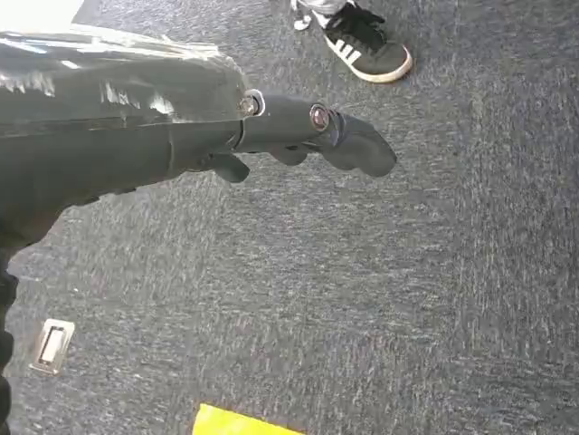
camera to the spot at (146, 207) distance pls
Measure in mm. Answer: Depth: 990 mm.
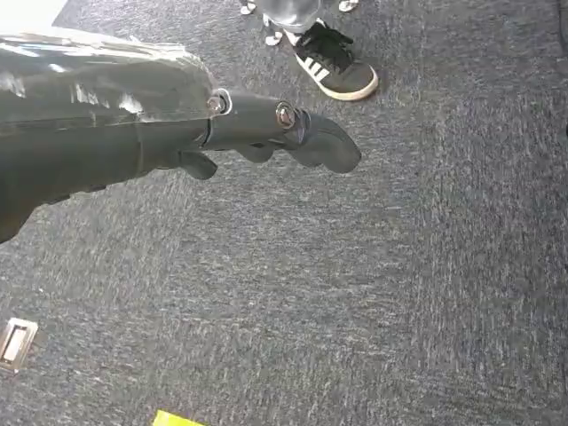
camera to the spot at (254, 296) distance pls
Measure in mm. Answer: Depth: 707 mm.
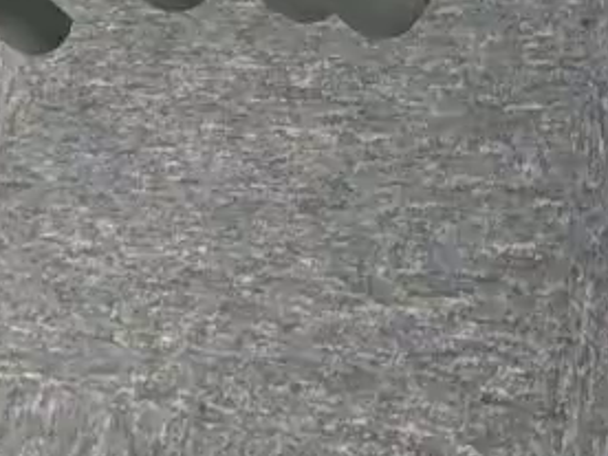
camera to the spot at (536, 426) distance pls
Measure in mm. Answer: Depth: 612 mm.
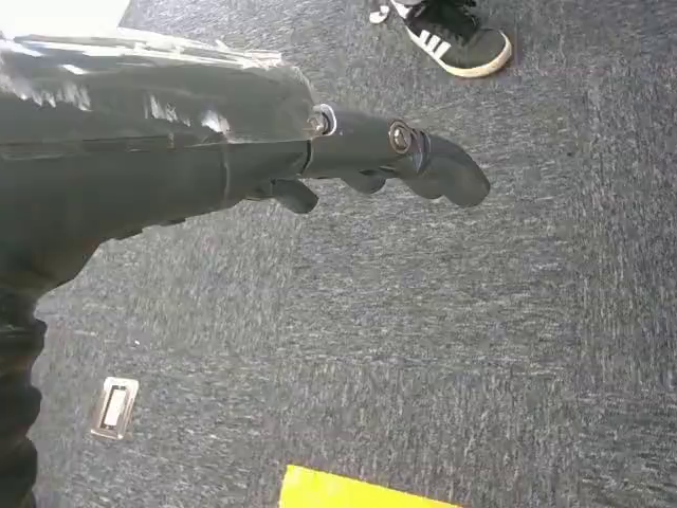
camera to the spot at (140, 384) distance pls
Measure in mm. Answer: Depth: 962 mm.
